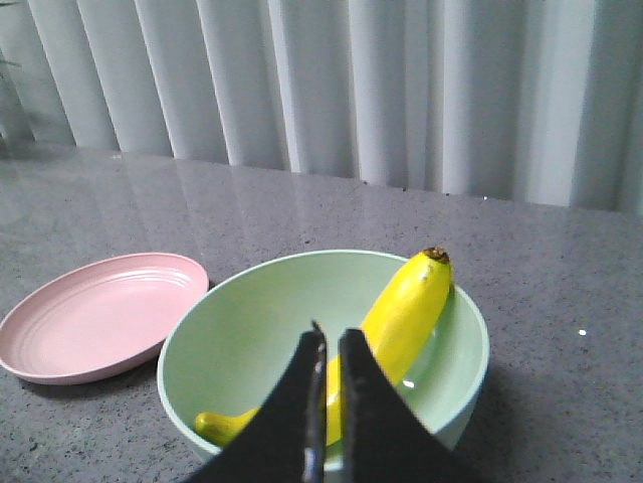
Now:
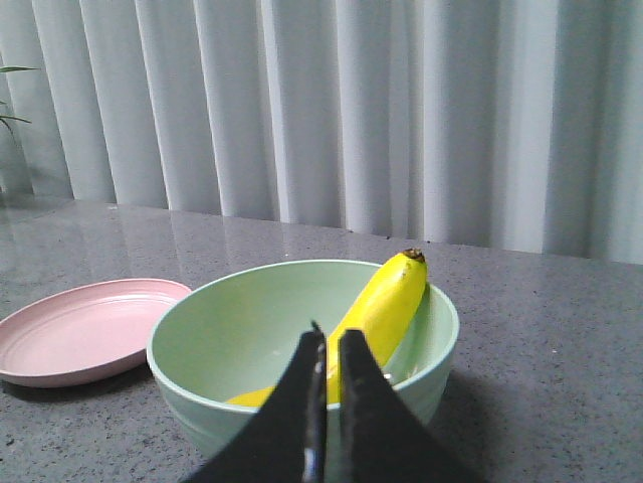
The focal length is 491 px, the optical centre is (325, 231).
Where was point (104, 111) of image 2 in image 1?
[96, 52]
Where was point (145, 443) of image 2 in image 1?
[166, 447]
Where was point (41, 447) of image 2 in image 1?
[64, 452]
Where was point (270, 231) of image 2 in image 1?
[281, 184]
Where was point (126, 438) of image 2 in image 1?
[147, 441]
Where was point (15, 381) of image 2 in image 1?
[33, 381]
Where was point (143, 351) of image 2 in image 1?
[159, 345]
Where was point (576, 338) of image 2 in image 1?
[606, 315]
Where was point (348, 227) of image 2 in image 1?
[361, 177]
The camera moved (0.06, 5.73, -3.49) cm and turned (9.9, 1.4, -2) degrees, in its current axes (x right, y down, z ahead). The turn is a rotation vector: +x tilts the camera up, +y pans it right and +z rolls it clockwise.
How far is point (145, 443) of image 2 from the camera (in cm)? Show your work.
Same point in image 1: (166, 447)
Lens distortion: small
Corrected for the turn = (166, 447) rotated by (-9.9, -1.4, 2) degrees = (126, 554)
Disparity in y = 554 - 443 = 111 px
Pixels from centre = 554 - 231 = 323 px
Depth = (focal length · move down - pixels from centre · move ahead) / disparity = (491 · 5.73 - 323 · (-3.49)) / 111 = (2813.43 - (-1127.27)) / 111 = 3940.7 / 111 = 35.5 cm
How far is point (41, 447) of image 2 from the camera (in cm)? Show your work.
Same point in image 1: (64, 452)
Lens distortion: small
Corrected for the turn = (64, 452) rotated by (-9.9, -1.4, 2) degrees = (11, 557)
Disparity in y = 557 - 447 = 110 px
Pixels from centre = 557 - 231 = 326 px
Depth = (focal length · move down - pixels from centre · move ahead) / disparity = (491 · 5.73 - 326 · (-3.49)) / 110 = (2813.43 - (-1137.74)) / 110 = 3951.17 / 110 = 35.9 cm
